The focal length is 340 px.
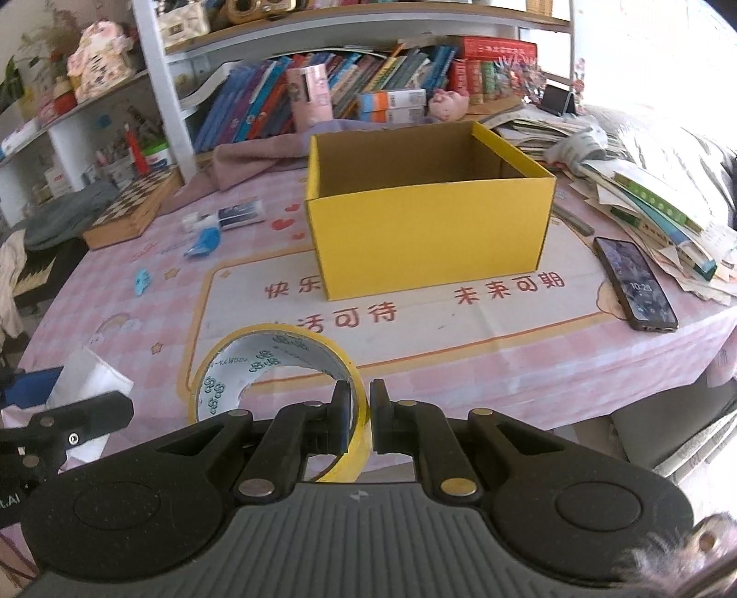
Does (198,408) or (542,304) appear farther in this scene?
(542,304)

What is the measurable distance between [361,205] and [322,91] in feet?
1.64

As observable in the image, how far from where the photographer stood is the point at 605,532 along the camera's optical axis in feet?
0.12

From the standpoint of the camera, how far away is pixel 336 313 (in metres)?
0.35

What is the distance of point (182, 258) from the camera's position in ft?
1.54

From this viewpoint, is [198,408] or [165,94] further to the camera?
[165,94]

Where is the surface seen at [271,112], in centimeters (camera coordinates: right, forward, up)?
(-19.9, 69.7, 45.3)

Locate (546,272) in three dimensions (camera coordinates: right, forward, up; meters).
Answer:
(0.224, 0.360, 0.040)

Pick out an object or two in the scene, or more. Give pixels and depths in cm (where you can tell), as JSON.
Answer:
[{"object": "phone", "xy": [636, 282], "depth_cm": 31.4}, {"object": "yellow tape roll", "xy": [277, 364]}]

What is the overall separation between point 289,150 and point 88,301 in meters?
0.47

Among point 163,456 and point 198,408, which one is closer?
point 163,456

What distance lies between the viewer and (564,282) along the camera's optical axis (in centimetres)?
34.4

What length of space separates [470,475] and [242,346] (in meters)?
0.13

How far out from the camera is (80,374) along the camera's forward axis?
0.12m

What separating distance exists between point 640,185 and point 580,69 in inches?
17.45

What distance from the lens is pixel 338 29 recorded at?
70.3 centimetres

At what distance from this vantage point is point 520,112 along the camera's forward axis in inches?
21.96

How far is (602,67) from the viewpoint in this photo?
29.93 inches
